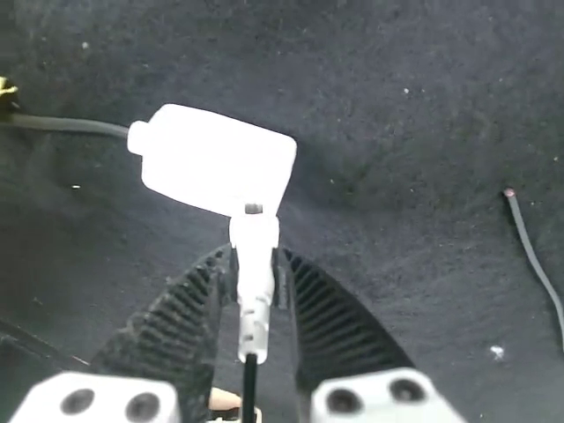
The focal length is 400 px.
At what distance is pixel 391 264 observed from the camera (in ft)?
0.566

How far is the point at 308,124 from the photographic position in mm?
138

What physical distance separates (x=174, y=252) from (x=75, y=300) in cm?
7.1

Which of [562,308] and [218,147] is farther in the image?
[562,308]

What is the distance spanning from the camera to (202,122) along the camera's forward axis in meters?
0.137

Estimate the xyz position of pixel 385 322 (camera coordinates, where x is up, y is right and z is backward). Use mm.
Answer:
(-56, 53, -195)

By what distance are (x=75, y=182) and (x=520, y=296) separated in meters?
0.195

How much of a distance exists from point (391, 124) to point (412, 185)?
2.7 cm

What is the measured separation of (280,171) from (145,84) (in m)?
0.054

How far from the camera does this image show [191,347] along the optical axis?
0.285ft

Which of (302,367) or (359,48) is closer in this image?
(302,367)

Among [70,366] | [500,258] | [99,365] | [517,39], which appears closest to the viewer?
[99,365]

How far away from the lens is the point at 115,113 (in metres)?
0.142

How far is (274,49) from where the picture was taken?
0.404 ft

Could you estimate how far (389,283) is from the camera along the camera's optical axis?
0.588 feet

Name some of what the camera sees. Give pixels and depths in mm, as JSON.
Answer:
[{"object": "small white two-prong plug", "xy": [255, 263], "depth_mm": 125}]

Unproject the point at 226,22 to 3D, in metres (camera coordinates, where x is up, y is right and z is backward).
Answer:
(0.055, -0.015, -0.120)

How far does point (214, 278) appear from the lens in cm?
11.1
